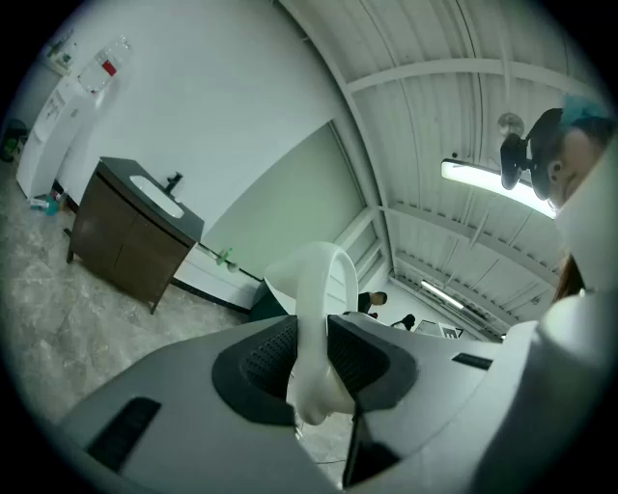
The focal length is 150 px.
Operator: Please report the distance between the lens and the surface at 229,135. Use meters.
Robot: 0.913 m
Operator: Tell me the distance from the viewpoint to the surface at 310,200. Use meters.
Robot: 1.805 m
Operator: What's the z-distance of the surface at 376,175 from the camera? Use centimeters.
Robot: 189.1 cm
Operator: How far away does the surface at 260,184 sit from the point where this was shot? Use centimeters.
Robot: 137.6 cm
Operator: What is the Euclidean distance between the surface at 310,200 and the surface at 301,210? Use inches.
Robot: 7.0 in
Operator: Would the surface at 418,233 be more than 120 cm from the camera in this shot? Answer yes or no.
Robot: Yes
